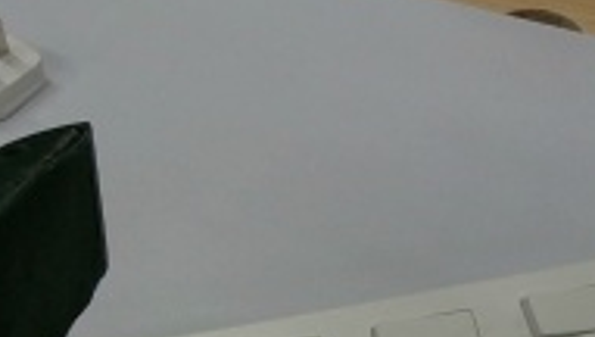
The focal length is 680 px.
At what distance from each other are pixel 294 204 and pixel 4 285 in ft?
0.635

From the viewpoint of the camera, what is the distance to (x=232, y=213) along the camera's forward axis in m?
0.265

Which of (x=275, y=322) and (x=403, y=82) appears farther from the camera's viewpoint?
(x=403, y=82)

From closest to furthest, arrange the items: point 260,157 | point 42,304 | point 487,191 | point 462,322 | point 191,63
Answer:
point 42,304 < point 462,322 < point 487,191 < point 260,157 < point 191,63

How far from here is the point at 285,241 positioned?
0.252 meters

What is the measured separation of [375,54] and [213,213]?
0.111m

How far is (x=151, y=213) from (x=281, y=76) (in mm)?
89

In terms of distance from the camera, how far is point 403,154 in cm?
27.2

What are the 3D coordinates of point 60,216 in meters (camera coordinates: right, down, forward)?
(-0.027, 0.005, 0.082)

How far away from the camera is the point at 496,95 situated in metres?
0.287

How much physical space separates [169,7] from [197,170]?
0.402ft

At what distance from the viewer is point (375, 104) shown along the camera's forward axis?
0.294m

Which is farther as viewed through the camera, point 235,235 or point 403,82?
point 403,82

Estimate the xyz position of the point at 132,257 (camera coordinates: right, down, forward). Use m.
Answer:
(-0.060, 0.032, 0.258)

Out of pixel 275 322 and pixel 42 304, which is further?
pixel 275 322

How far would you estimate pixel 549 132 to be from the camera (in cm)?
26.8

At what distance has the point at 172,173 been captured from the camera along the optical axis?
11.17 inches

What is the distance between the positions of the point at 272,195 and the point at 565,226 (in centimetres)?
11.0

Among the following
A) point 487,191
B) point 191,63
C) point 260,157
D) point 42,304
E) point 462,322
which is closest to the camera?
point 42,304

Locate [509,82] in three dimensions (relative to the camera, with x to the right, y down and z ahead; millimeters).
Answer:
(94, -38, 291)

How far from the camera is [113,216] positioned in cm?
27.2

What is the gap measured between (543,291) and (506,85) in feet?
0.388

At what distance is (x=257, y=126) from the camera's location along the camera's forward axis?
0.965ft
